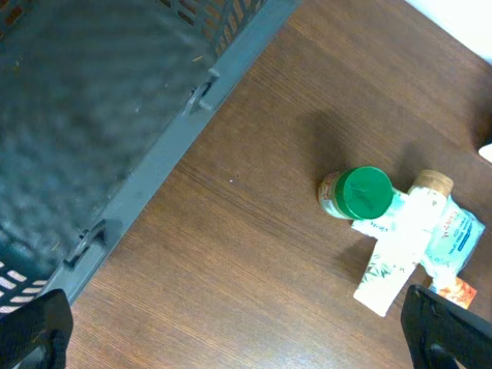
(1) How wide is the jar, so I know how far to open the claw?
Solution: A grasp on the jar requires a jaw opening of about 6.0 cm.
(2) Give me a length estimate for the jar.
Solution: Tip to tip, the jar measures about 9.5 cm.
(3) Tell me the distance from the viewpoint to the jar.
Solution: The camera sees the jar at a depth of 40.5 cm.
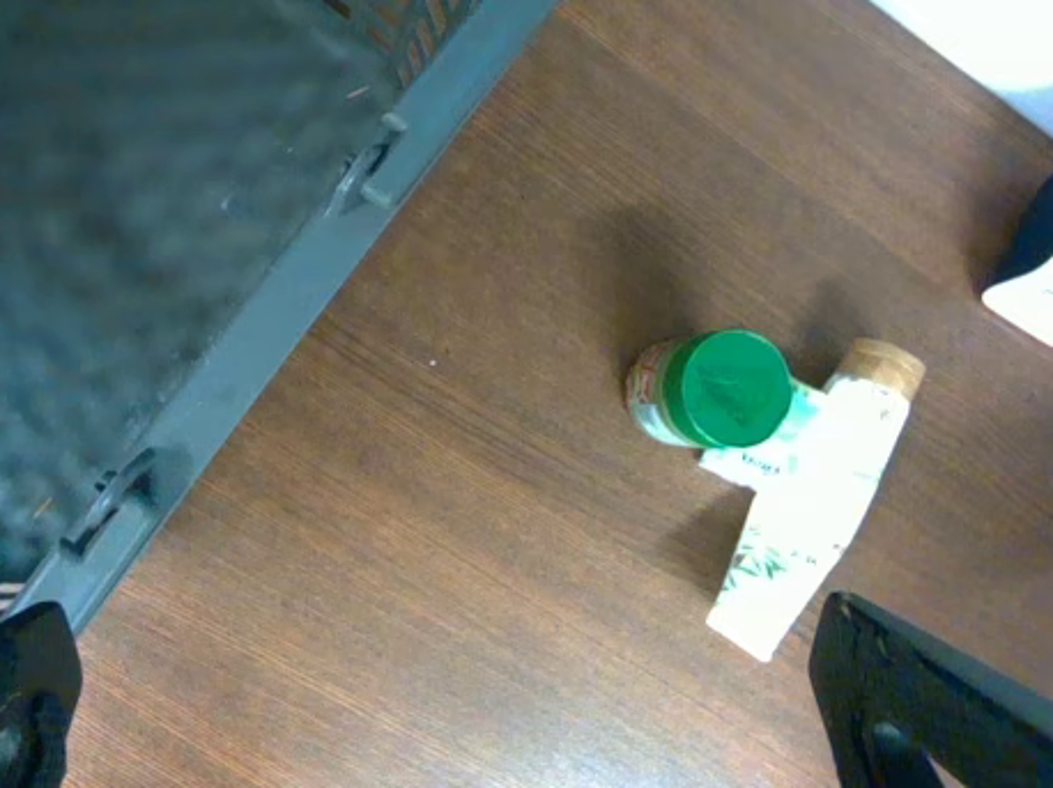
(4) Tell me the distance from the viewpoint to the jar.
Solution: The camera sees the jar at a depth of 40.6 cm.
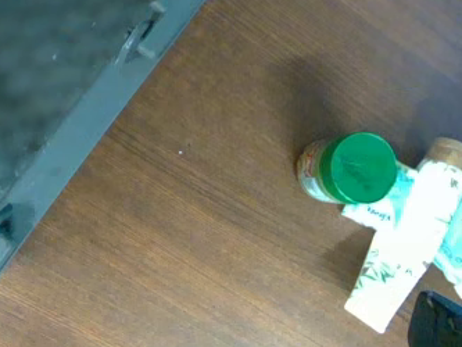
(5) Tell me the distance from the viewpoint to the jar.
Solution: The camera sees the jar at a depth of 40.5 cm.
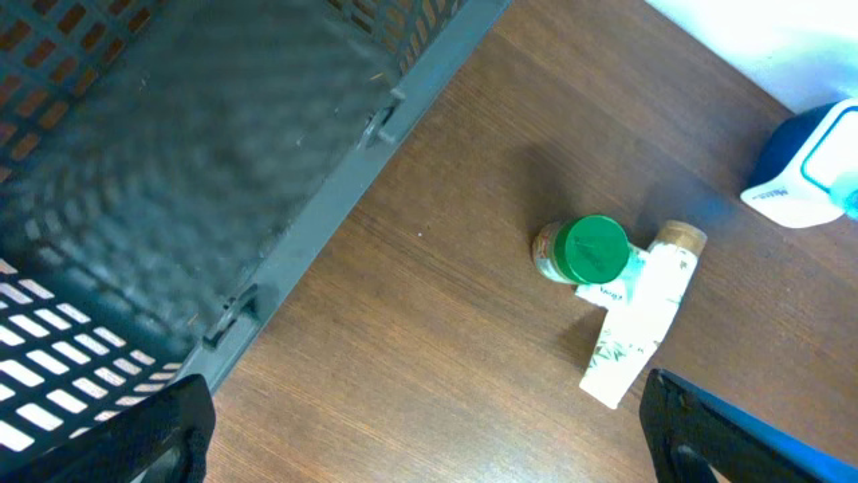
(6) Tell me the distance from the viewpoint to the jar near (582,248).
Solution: The camera sees the jar near (582,248) at a depth of 40.6 cm.
